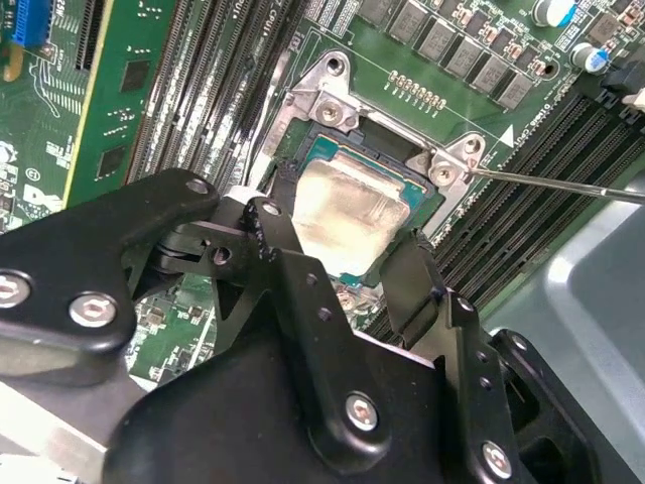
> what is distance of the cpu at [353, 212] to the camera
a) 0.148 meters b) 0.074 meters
a
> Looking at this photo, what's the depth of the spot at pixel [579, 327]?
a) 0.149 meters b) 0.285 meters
a
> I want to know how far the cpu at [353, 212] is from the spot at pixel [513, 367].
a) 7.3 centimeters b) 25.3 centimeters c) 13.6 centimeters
a
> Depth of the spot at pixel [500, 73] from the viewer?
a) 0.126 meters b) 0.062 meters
a
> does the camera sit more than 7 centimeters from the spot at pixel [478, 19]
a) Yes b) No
a
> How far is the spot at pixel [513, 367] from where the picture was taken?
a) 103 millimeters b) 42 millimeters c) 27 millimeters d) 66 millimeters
a
